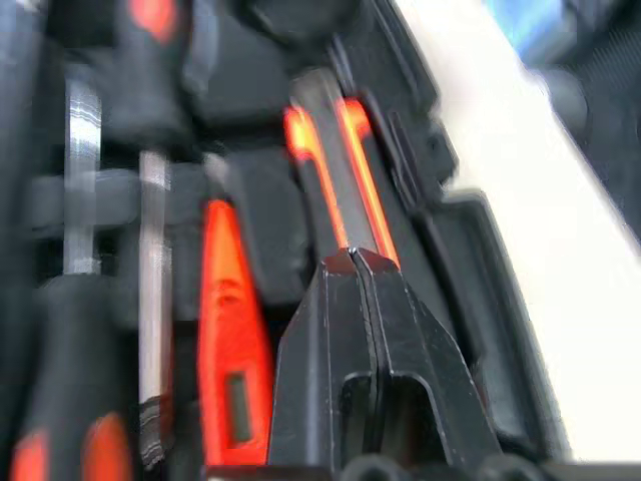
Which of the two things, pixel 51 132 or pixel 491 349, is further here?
pixel 51 132

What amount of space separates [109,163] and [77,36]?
0.069 m

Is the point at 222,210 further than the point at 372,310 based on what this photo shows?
Yes

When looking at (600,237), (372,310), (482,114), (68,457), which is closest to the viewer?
(372,310)

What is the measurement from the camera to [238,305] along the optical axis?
10.8 cm

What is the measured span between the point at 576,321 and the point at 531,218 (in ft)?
0.132

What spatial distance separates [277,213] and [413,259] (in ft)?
0.138

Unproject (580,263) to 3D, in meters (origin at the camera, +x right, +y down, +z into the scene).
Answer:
(0.096, 0.008, 0.143)

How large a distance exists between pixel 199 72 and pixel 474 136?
0.112m

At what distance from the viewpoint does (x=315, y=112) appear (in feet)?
0.455

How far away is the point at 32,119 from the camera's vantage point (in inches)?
5.10

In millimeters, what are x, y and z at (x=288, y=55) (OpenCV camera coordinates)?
(-12, -73, 153)

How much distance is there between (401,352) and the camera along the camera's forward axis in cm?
6.0

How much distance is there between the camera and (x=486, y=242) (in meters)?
0.113

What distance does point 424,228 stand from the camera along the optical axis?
12.0cm

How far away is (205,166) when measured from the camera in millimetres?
128

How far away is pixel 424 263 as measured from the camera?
0.116 meters

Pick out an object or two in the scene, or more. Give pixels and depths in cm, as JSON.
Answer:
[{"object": "utility knife", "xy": [322, 150], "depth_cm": 13.0}, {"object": "orange tester", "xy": [225, 322], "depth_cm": 10.6}]
